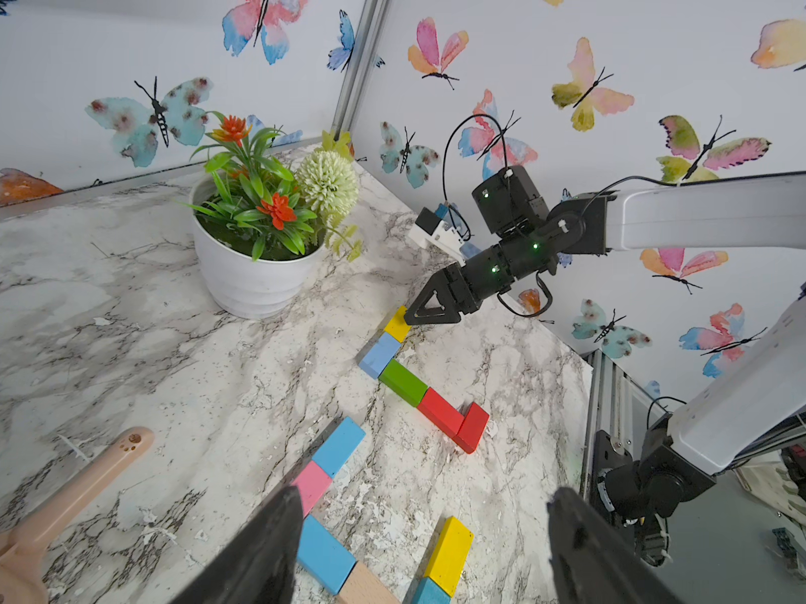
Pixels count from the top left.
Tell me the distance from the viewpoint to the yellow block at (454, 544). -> 0.352 meters
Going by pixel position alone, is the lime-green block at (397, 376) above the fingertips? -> Yes
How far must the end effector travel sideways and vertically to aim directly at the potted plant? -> Left by 0.137 meters; up by 0.023 meters
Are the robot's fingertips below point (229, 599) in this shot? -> No
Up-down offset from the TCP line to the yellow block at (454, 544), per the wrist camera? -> Down by 0.276 meters
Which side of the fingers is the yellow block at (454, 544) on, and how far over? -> Right by 0.032 meters
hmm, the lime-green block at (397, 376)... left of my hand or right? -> Left
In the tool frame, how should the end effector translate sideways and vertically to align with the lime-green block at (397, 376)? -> Left by 0.034 meters; down by 0.183 meters
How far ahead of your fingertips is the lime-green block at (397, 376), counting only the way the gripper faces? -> 0.290 meters
